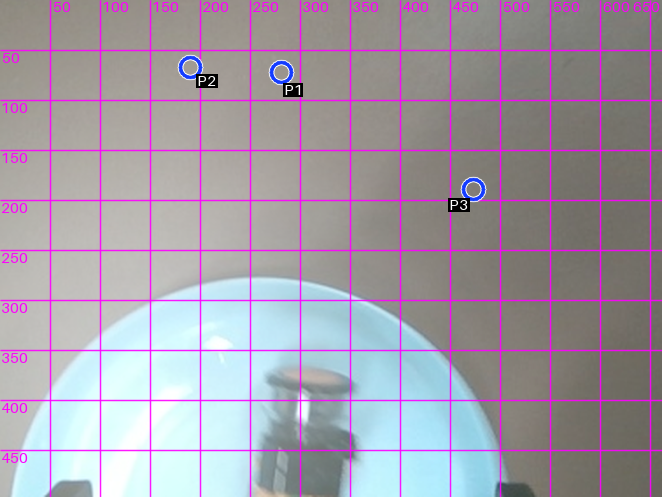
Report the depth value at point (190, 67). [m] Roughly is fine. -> Its depth is about 0.28 m.
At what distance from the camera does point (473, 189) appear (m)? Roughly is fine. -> Approximately 0.28 m.
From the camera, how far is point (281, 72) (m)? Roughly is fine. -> 0.28 m from the camera.
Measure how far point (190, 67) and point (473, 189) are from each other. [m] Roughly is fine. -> That's roughly 0.13 m.
